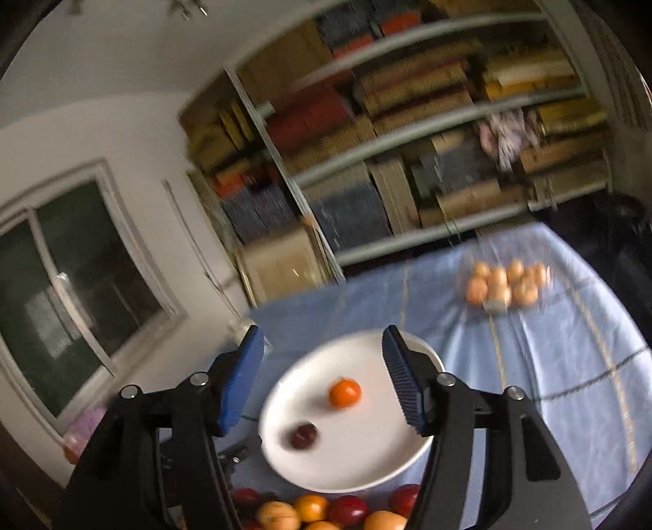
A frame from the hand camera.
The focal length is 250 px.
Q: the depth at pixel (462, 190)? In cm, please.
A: 105.8 centimetres
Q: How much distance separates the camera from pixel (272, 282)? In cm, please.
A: 159.0 centimetres
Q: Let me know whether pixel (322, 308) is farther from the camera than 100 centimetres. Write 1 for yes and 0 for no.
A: 0
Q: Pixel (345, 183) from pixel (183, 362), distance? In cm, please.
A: 137.6 centimetres
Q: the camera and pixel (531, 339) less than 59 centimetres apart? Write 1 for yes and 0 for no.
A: 1
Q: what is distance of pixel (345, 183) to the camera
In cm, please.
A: 130.2 centimetres
